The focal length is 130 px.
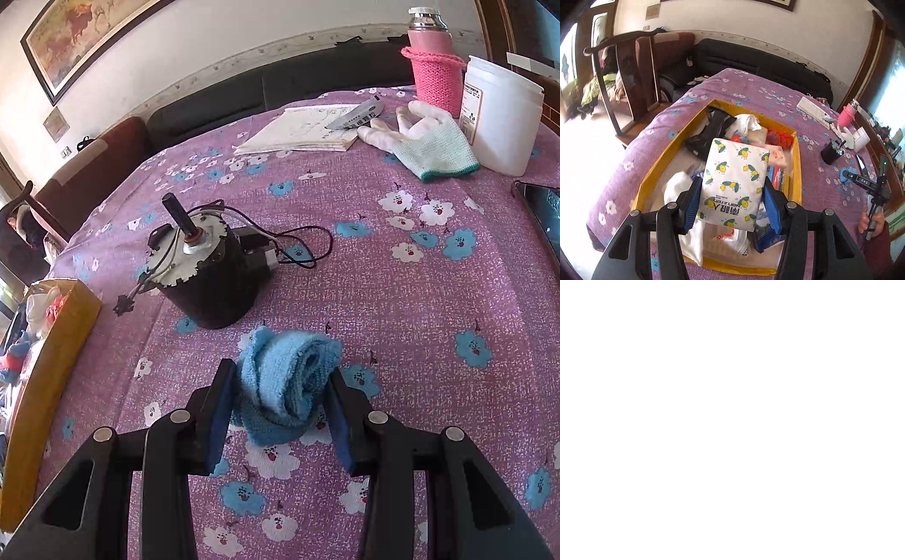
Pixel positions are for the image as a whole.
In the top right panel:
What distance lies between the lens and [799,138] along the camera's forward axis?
373 mm

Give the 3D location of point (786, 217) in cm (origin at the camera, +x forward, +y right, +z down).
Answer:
(7.0, 3.4, 4.6)

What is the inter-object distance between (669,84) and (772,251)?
1362mm

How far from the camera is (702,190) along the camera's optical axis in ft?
0.34

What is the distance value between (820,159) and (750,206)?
346mm

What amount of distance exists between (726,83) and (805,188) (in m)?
0.47

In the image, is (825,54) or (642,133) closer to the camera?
(642,133)

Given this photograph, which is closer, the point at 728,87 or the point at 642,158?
the point at 642,158

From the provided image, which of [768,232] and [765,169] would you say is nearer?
[765,169]

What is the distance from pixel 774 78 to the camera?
1.34 meters

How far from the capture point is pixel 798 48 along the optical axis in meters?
1.20

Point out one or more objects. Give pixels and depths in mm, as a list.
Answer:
- crumpled black garment (711, 131): 249 mm
- white cloth (750, 121): 285 mm
- shallow yellow cardboard box (796, 163): 252 mm

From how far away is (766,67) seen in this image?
4.287ft

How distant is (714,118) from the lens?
27.0 cm

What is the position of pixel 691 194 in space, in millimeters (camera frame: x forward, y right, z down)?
(90, -29, 37)

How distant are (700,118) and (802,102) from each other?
558 mm

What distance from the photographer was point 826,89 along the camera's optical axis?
4.189 ft

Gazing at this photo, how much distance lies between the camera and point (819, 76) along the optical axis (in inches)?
50.51
